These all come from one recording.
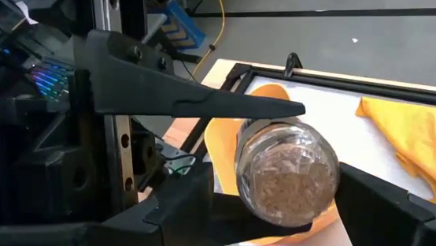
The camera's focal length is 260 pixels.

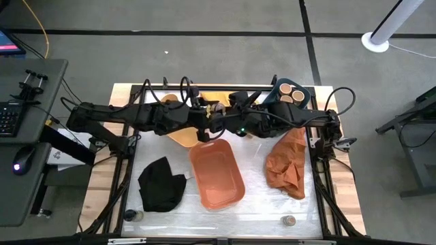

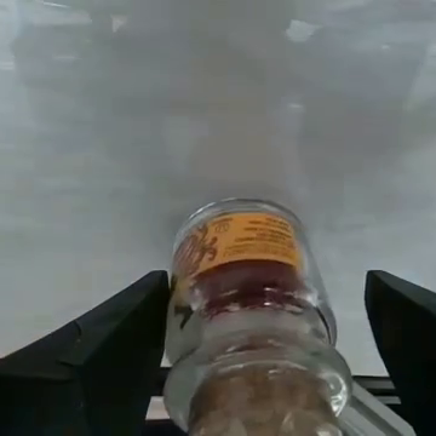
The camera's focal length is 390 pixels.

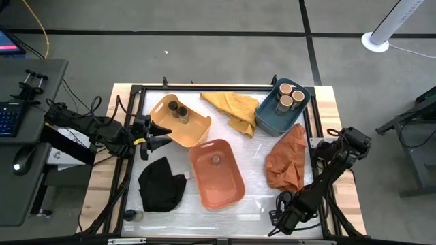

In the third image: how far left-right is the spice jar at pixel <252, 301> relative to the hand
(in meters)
left by 0.007 metres
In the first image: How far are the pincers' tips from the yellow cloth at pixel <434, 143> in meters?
0.401 metres
